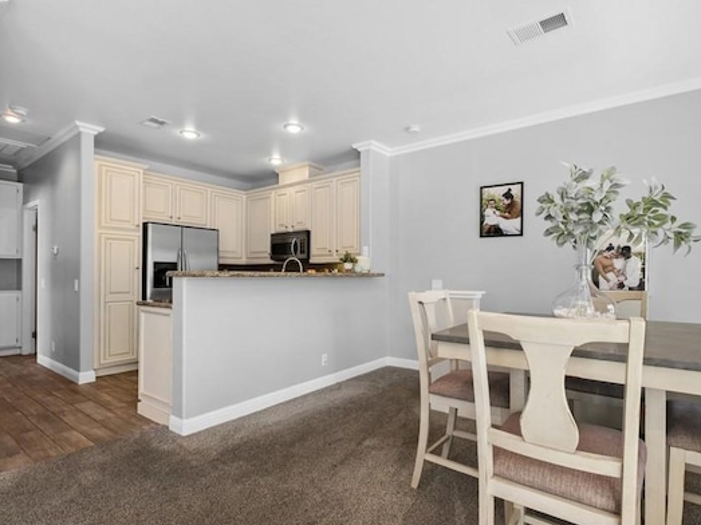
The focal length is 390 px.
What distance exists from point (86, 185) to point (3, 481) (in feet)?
9.39

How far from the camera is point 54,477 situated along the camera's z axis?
7.23ft

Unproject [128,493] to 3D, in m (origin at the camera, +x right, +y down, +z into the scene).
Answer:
(-1.09, 1.15, 2.01)

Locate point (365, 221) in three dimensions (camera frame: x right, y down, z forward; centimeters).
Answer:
(18, -45, 431)

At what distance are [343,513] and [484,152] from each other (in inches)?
133

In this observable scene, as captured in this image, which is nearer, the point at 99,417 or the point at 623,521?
the point at 623,521

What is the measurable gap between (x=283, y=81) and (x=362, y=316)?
237cm

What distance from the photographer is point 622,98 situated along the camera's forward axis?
9.83 ft

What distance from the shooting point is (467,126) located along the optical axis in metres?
3.78

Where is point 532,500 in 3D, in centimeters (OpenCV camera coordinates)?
(58, 76, 118)

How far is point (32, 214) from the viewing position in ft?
17.9

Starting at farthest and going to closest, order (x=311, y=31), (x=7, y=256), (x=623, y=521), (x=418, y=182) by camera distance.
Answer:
(x=7, y=256) → (x=418, y=182) → (x=311, y=31) → (x=623, y=521)

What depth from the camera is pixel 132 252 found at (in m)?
4.61

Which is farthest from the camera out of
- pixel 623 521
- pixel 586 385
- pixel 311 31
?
pixel 311 31

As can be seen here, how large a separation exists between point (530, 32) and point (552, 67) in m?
0.50

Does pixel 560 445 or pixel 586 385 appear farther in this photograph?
pixel 586 385

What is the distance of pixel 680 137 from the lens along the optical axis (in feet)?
9.10

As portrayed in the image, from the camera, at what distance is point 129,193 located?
4.55 metres

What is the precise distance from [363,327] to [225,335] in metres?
1.65

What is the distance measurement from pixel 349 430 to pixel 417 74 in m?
2.59

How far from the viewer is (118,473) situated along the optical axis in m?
2.21

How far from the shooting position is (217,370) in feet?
9.50

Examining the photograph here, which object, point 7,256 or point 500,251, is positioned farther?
point 7,256
